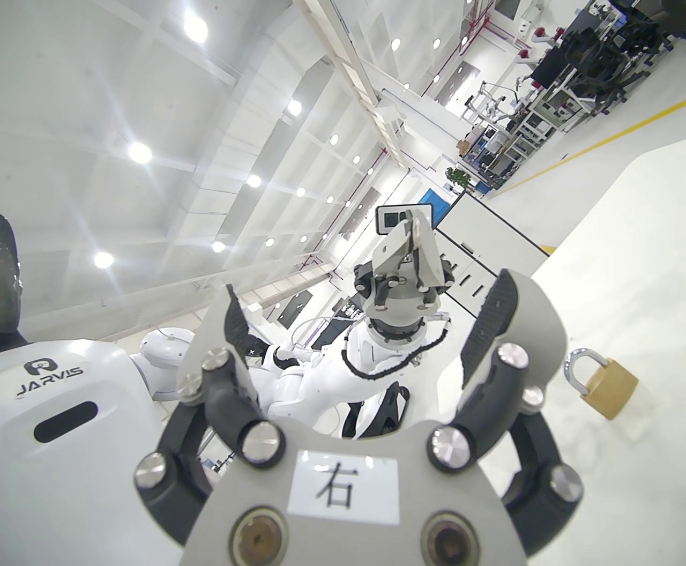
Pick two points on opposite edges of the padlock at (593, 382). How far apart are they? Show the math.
Actual size: about 4.6 cm
Edge pixels: (582, 398), (612, 359)
Size in the image = sqrt((612 - 582)^2 + (398 - 359)^2) = 49 px
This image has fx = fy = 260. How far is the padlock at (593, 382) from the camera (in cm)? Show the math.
Distance = focal length * actual size / size in the image = 260 * 4.6 / 49 = 24.4 cm
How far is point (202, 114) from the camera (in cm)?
318.6
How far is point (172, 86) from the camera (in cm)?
269.0
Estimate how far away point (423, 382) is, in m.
2.479
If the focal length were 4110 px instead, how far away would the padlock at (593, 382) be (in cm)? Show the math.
Distance = focal length * actual size / size in the image = 4110 * 4.6 / 49 = 385.8 cm
